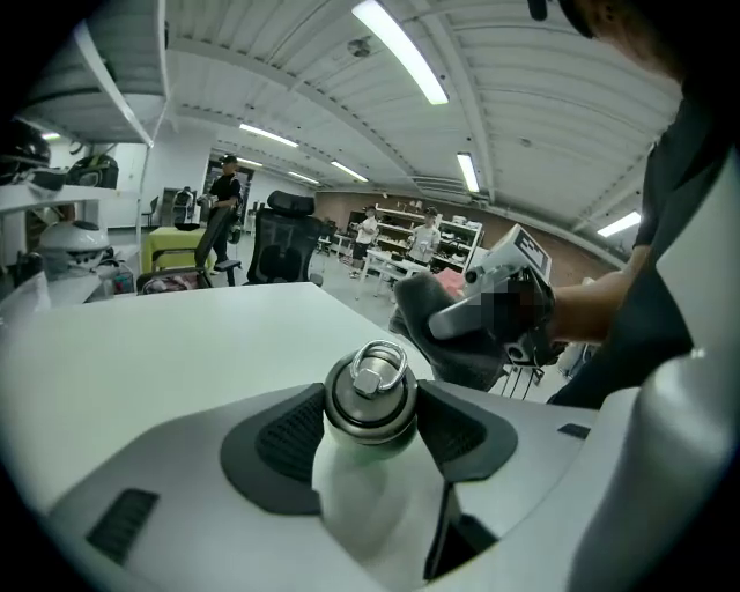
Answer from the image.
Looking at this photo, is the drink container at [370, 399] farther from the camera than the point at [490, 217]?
No.

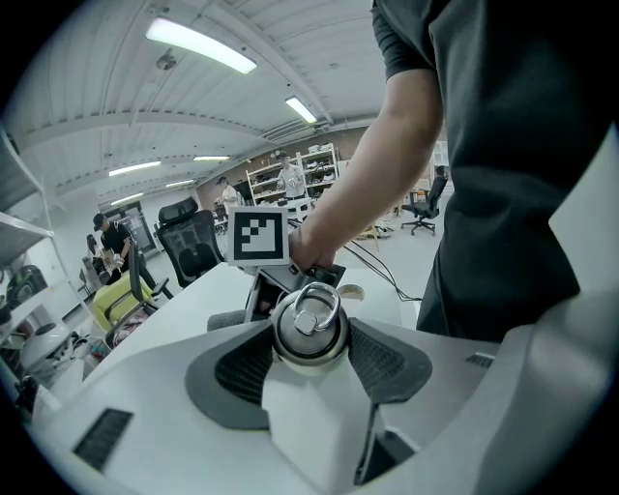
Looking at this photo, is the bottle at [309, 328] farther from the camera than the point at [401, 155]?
No.

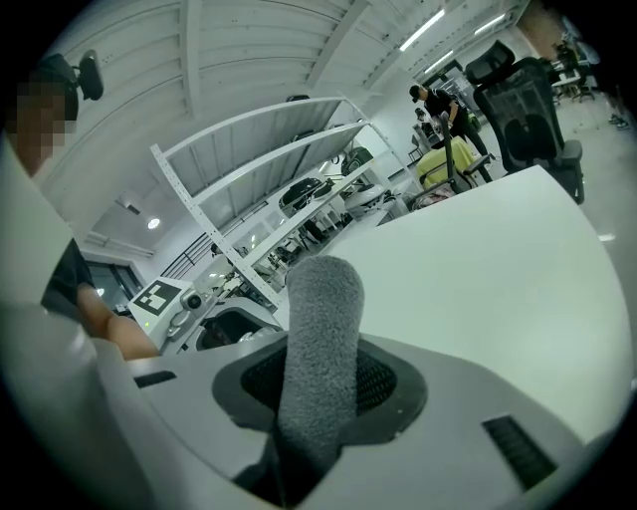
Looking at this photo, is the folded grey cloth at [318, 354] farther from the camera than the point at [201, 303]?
No.

